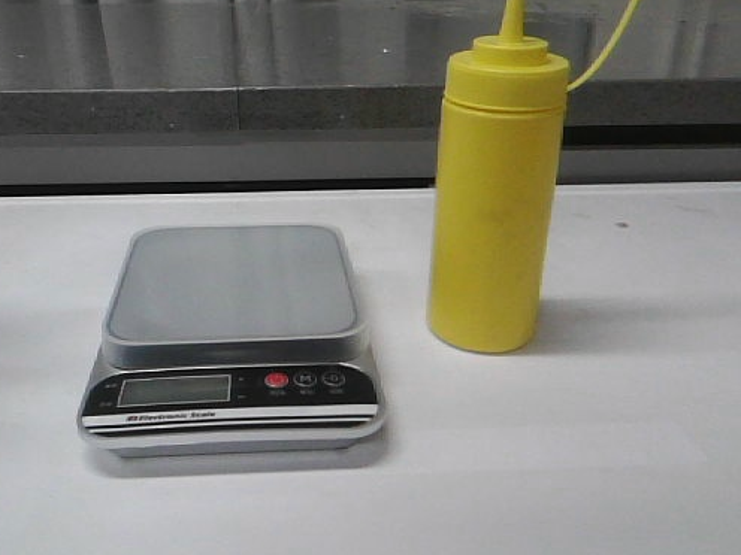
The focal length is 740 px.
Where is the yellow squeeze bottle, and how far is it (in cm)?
(498, 172), 38.1 cm
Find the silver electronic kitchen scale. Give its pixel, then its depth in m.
(235, 361), 0.378 m
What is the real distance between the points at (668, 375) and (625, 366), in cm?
2.2
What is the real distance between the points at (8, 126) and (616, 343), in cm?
50.7
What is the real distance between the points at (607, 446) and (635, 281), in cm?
18.6
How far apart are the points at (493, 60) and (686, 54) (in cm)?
103.6
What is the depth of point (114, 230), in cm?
58.8
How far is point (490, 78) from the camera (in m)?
0.367
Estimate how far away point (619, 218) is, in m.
0.595
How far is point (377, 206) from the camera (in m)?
0.629
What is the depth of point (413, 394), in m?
0.388
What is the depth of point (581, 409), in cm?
37.5
